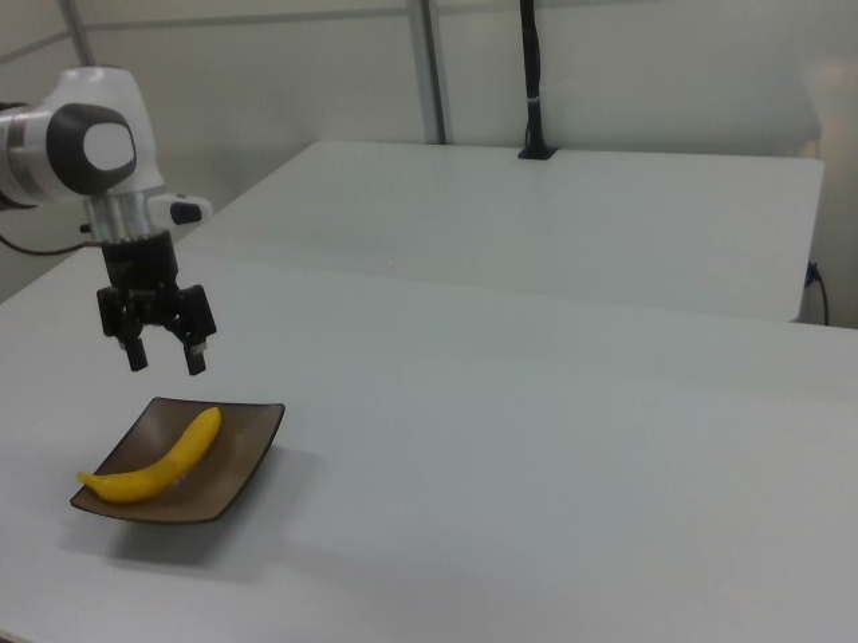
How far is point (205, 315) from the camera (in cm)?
92.3
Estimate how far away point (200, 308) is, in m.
0.917
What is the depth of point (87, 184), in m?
0.785
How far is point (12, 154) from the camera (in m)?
0.765
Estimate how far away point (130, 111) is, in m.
0.856
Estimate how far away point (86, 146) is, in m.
0.773
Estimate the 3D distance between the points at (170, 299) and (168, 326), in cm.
3.1
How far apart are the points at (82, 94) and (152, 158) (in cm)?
10.5
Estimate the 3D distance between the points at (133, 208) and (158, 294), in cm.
10.3
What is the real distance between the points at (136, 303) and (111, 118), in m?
0.220
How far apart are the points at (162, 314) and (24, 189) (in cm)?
20.3
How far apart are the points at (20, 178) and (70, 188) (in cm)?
4.6
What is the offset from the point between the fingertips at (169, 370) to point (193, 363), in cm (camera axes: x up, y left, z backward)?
1.0, -3.8, 3.3
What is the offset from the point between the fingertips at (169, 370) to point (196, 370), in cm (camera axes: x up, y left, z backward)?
0.2, -4.1, 3.1
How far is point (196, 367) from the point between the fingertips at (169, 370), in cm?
5.3
